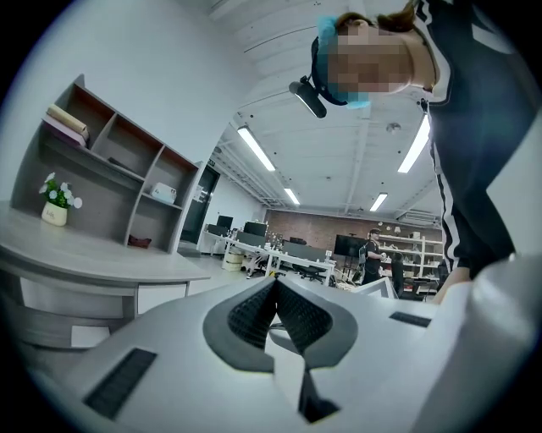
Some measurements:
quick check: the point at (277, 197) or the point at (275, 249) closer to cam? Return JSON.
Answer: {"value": "point at (275, 249)"}
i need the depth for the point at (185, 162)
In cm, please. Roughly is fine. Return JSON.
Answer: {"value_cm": 68}
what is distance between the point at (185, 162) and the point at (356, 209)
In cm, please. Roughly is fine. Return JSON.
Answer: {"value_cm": 504}
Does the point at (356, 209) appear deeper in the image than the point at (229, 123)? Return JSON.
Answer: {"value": true}
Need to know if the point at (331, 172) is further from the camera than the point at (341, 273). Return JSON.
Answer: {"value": false}
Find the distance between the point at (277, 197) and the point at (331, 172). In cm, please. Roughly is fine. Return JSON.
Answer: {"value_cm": 223}
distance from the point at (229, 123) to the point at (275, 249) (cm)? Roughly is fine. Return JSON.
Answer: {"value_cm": 271}
